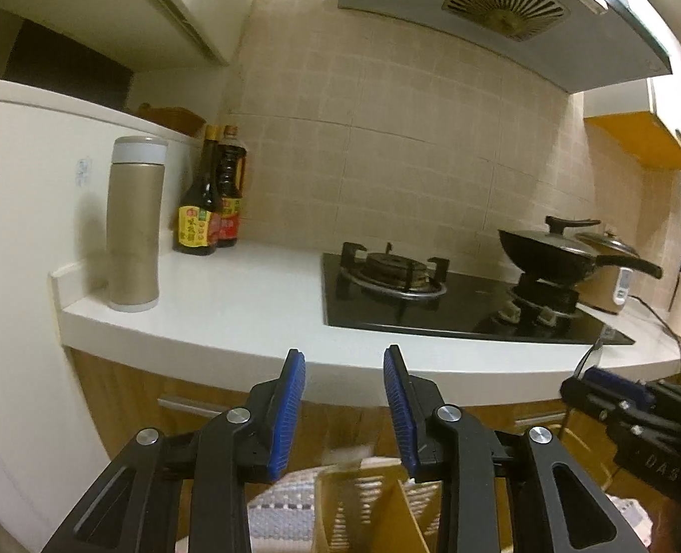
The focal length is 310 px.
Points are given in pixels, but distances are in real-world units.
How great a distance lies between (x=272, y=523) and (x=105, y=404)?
0.960ft

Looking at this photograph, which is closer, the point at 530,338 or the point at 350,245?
the point at 530,338

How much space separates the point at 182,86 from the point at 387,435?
0.96 metres

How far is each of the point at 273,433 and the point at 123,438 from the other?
17.74 inches

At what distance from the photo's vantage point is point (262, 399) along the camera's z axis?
0.09 m

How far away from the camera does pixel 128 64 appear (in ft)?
1.85

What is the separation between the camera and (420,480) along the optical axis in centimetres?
6.3

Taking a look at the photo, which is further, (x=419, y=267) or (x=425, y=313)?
(x=419, y=267)

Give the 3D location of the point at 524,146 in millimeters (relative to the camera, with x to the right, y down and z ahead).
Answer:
(603, -431, 813)

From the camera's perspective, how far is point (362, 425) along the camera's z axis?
0.33 m

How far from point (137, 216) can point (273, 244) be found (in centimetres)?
52.7

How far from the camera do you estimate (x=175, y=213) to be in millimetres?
600

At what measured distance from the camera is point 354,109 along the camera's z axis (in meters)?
0.76

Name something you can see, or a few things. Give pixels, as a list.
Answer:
- blurred clear-bowled spoon (358, 535)
- tan slotted utensil holder (411, 515)

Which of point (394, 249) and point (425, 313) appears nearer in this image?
point (425, 313)

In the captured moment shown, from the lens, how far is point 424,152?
80.7 centimetres

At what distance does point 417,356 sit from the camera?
334mm

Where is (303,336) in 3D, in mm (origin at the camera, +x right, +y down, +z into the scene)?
(-42, 67, 340)
